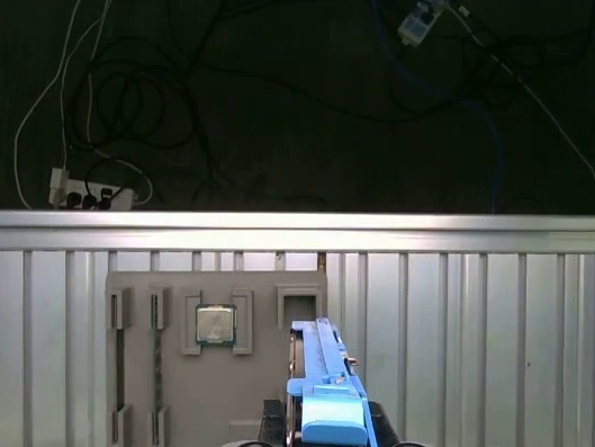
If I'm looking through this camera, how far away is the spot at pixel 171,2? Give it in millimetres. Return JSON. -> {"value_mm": 1260}
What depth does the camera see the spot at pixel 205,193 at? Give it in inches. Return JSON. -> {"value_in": 49}
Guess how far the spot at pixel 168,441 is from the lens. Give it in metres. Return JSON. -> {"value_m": 0.40}
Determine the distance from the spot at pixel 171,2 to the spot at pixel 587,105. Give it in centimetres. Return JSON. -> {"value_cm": 122}
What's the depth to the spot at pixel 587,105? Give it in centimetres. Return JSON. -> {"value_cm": 130}
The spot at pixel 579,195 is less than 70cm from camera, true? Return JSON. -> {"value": false}
